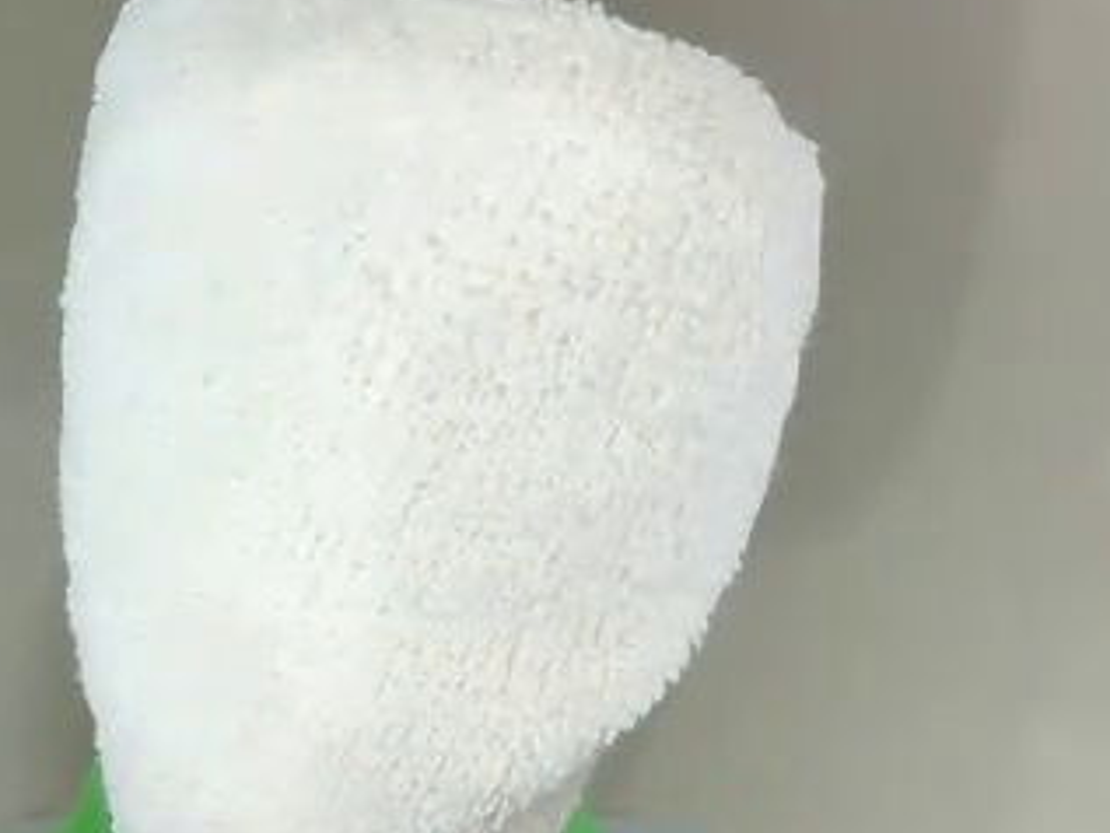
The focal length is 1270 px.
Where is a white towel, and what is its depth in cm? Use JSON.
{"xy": [446, 250], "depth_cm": 9.3}
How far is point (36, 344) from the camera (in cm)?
17.1
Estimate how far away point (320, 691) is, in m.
0.10
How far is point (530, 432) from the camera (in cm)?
9.6
